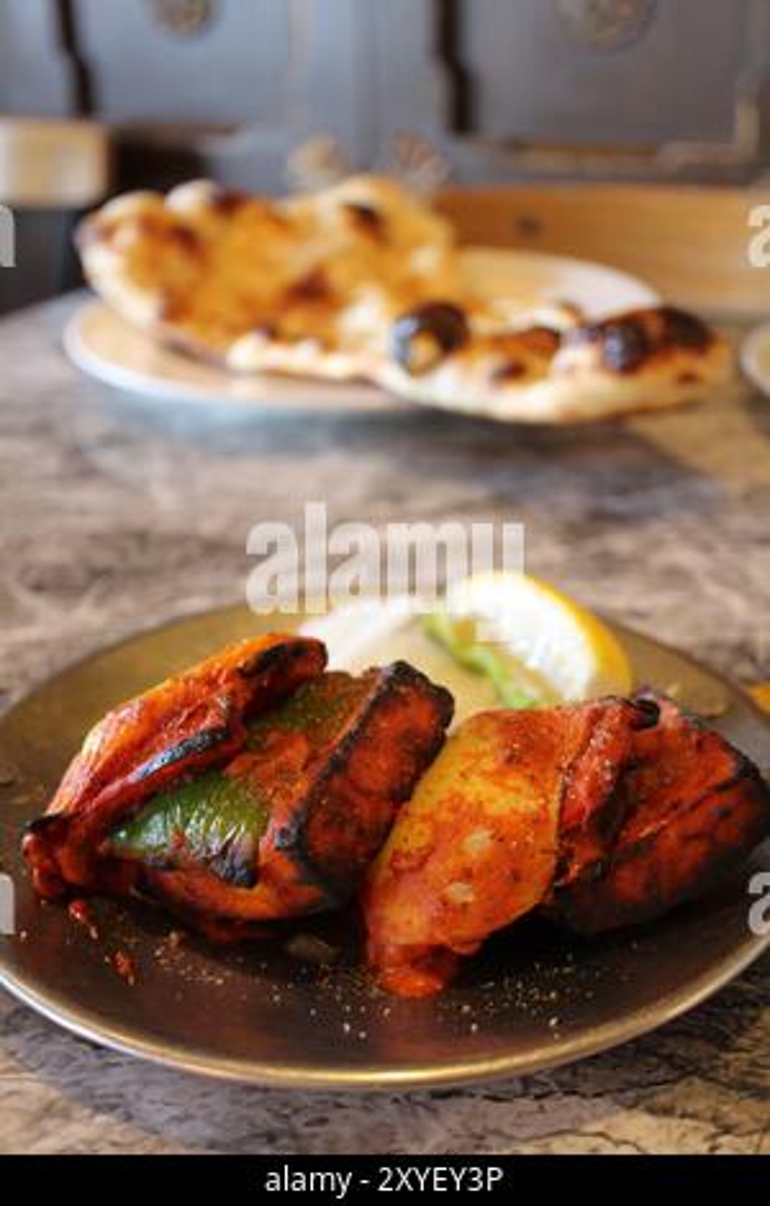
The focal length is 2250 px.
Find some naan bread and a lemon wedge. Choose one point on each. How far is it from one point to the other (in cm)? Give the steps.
Naan bread: pixel (378, 306), depth ≈ 89.9 cm
Lemon wedge: pixel (530, 640), depth ≈ 63.3 cm
Difference in the image plane ≈ 13.6 cm
Depth difference = 89.9 − 63.3 = 26.6 cm
Straight-line distance = √(difference in the image plane² + depth difference²) = √(13.6² + 26.6²) = 29.9 cm
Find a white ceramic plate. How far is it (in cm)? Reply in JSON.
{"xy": [270, 391], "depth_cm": 86.8}
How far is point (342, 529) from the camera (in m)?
0.804
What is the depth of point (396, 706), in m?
0.560
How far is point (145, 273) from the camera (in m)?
0.920
